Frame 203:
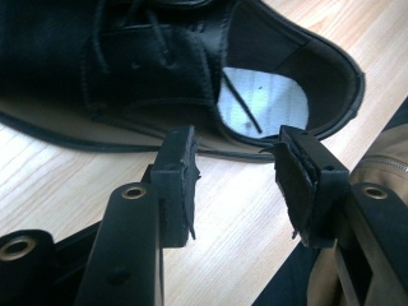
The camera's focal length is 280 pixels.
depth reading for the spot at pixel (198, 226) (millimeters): 222
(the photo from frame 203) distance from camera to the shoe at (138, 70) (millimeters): 145
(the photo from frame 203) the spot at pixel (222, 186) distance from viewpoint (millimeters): 229
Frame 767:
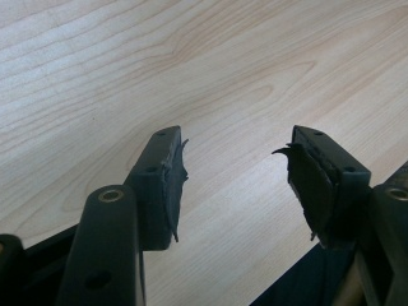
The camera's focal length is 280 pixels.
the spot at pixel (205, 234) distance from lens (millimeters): 193
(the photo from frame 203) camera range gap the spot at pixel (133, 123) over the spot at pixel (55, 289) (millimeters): 103
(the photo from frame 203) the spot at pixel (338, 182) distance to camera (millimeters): 77
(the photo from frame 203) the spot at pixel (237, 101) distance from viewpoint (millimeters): 230
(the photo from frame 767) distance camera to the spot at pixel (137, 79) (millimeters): 187
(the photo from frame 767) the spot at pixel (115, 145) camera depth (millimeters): 180
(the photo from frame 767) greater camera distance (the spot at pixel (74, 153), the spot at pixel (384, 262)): spot at pixel (74, 153)
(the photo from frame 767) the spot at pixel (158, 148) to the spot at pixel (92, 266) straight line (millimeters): 47
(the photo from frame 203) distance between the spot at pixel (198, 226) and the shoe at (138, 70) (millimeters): 131
